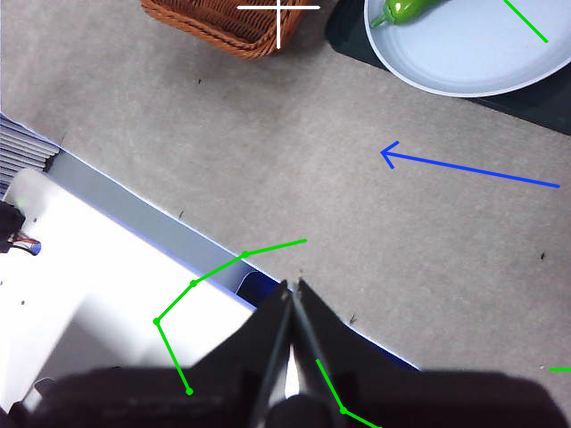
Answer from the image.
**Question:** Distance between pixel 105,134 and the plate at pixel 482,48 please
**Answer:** approx 432 millimeters

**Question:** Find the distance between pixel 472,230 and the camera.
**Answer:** Depth: 340 millimeters.

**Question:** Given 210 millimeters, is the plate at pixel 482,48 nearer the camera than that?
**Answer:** no

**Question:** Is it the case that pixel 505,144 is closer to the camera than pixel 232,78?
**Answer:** yes

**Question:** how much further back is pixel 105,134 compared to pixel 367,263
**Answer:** 142 millimeters, approximately.

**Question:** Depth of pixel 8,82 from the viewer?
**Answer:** About 596 millimeters.

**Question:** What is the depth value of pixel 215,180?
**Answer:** Maybe 439 millimeters.

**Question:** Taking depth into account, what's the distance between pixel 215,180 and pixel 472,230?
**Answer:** Around 261 millimeters, point to point.

